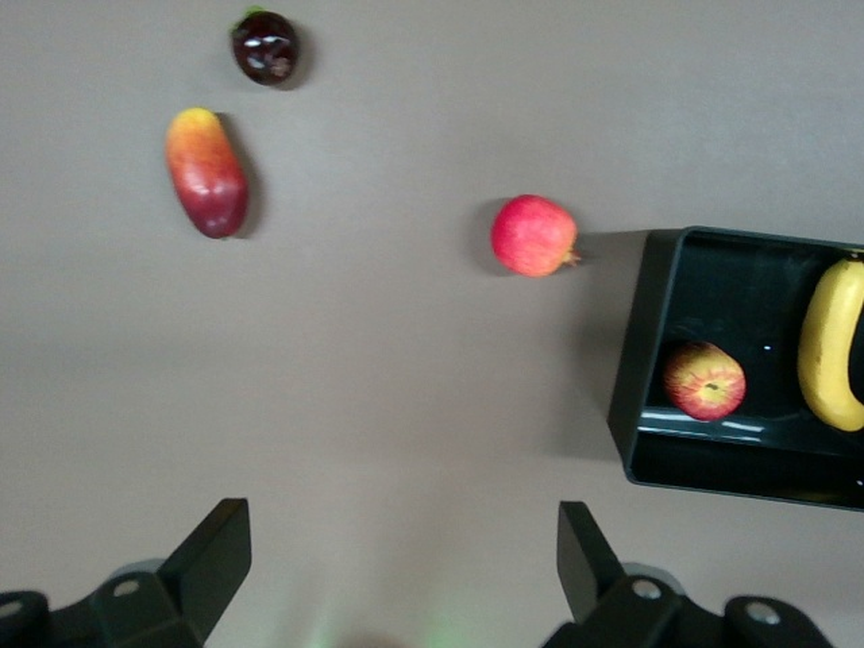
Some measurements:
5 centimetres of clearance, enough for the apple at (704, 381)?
No.
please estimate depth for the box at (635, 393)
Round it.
49 centimetres.
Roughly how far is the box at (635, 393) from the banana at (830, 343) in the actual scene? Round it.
21 centimetres.
